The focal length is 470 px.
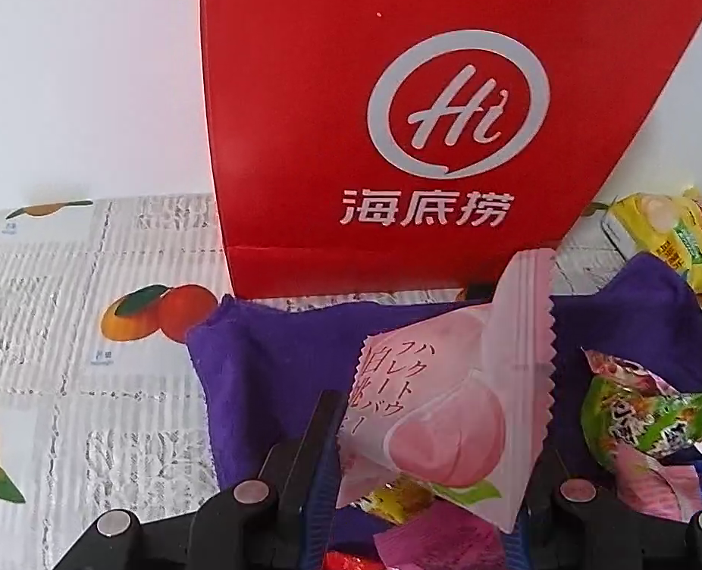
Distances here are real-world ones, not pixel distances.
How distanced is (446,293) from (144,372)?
0.207 metres

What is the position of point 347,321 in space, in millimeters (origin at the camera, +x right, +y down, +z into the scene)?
(-2, 20, 260)

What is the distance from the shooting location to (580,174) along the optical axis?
0.781ft

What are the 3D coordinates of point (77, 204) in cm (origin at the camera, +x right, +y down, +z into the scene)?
(-23.4, -6.7, 34.2)

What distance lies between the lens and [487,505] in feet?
0.251

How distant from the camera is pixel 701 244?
32.8cm

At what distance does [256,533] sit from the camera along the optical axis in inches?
2.80

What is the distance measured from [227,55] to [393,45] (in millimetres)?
66

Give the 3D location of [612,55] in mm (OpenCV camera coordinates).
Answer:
(117, -107, 171)

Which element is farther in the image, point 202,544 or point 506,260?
point 506,260

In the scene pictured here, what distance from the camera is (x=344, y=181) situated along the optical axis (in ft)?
0.743

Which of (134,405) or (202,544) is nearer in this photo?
(202,544)

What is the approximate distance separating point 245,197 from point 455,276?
5.89 inches

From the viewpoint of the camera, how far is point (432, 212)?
0.251 m

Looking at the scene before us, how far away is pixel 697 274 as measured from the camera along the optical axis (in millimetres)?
316

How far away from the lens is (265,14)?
151mm

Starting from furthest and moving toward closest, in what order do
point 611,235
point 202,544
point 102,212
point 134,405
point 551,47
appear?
point 611,235 > point 102,212 > point 134,405 > point 551,47 > point 202,544

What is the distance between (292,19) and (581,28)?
0.120 meters

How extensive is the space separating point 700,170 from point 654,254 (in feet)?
0.608

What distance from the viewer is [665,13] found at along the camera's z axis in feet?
0.489

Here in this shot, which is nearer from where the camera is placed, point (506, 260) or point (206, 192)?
point (506, 260)

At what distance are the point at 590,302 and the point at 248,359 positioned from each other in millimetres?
224

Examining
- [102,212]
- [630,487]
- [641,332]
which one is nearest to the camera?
[630,487]
